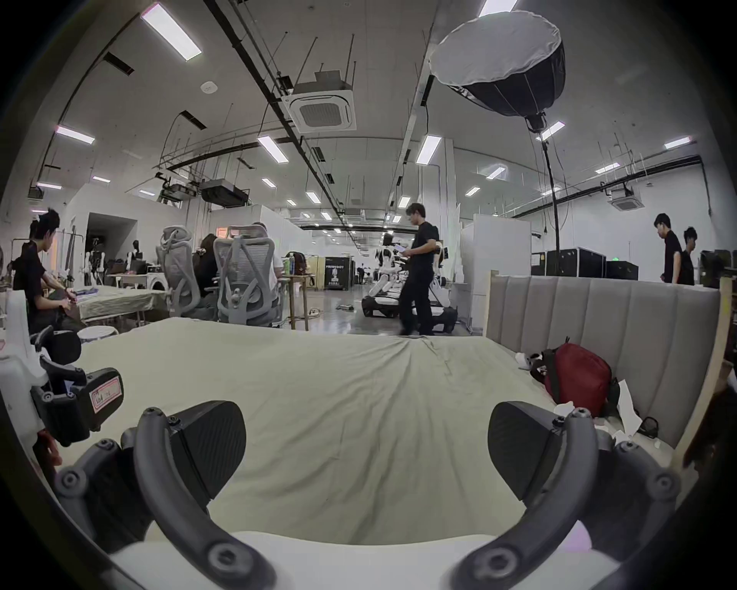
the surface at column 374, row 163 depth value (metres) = 6.14
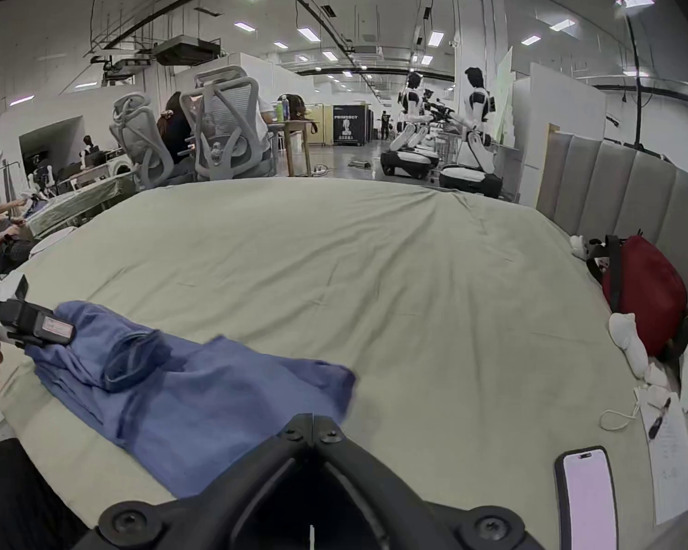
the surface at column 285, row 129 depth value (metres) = 1.70
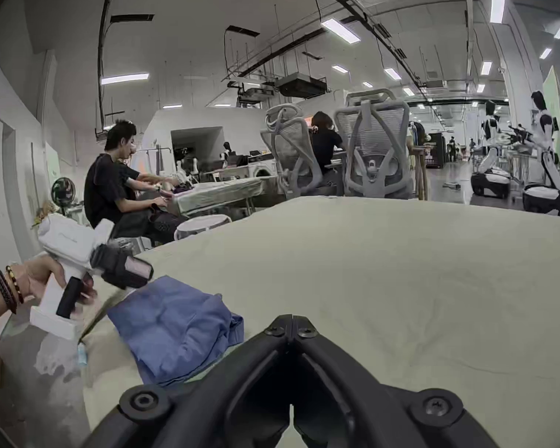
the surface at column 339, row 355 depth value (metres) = 0.07
